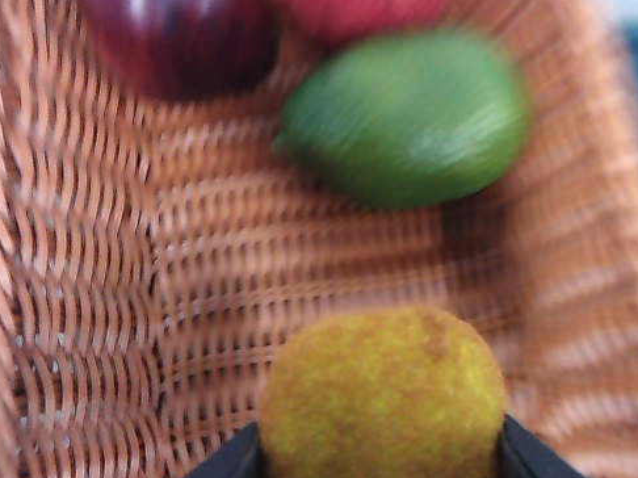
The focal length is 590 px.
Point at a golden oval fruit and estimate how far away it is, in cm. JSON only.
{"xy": [378, 457], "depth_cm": 10.1}
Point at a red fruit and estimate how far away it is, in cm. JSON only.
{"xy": [352, 1], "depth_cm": 19.0}
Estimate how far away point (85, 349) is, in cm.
18.2
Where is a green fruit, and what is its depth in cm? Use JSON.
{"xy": [404, 116], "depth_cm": 18.7}
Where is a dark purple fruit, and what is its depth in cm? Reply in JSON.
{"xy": [176, 32], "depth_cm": 18.7}
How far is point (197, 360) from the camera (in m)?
0.21
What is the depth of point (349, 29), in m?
0.20
